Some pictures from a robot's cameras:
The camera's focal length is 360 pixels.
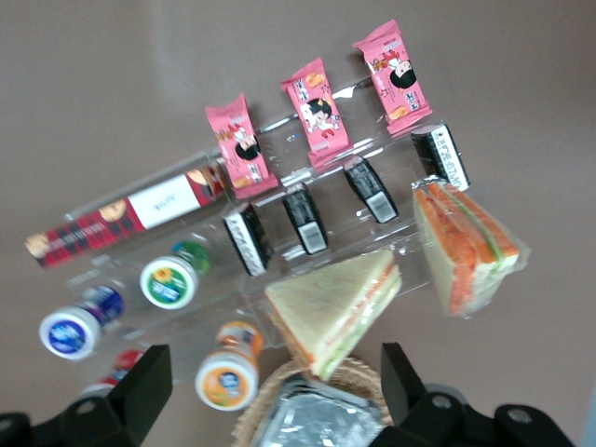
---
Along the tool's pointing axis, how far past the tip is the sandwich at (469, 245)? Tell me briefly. About 14.5 cm along the axis.
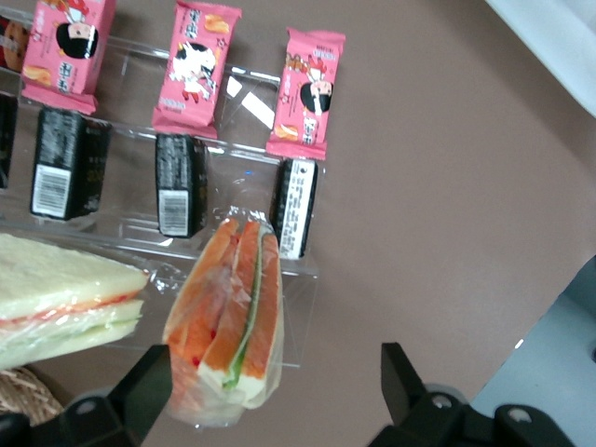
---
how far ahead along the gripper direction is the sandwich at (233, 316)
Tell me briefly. Around 2.0 cm forward.
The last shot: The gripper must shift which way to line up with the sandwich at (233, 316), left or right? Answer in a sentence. I'd say left.
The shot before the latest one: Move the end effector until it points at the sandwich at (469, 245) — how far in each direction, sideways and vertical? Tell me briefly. 14.8 cm right and 1.7 cm up.
